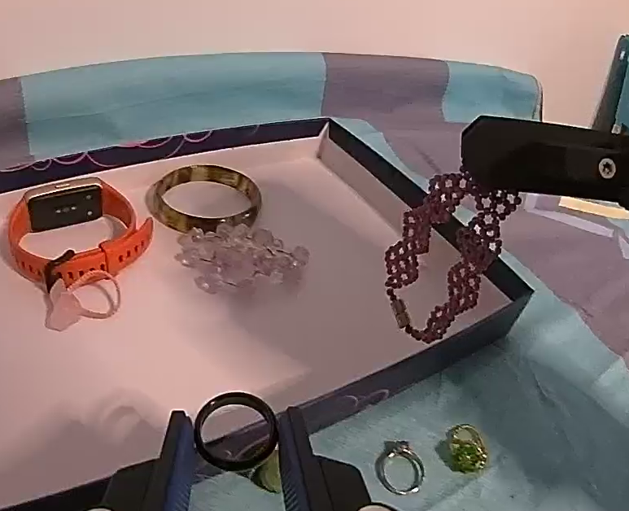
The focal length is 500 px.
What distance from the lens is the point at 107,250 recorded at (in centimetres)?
21.1

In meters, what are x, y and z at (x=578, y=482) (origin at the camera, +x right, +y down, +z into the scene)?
(0.127, 0.100, 0.192)

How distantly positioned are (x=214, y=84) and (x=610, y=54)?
0.76 m

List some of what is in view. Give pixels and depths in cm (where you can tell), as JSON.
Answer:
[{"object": "mottled bangle", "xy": [203, 194]}, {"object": "orange watch", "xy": [74, 243]}, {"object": "green-stoned ring", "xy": [465, 447]}, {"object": "silver ring", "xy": [398, 467]}, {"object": "bedspread", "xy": [554, 424], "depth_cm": 21.6}, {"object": "black ring", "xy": [235, 441]}]

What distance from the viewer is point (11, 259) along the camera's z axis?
215 mm

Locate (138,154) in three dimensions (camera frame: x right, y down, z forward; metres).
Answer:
(-0.100, -0.060, 0.273)

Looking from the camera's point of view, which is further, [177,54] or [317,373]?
[177,54]

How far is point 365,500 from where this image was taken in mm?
86

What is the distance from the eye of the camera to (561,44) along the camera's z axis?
25.03 inches

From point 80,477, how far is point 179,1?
0.33 m

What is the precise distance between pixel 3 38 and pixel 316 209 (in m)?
0.24

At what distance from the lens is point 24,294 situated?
20.1 centimetres

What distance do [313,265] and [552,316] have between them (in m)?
0.15

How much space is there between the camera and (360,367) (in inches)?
8.55

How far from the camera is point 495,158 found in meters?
0.13

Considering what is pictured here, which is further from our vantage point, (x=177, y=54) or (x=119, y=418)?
(x=177, y=54)

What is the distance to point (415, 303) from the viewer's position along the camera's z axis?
0.26 meters

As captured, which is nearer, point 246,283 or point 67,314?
point 67,314
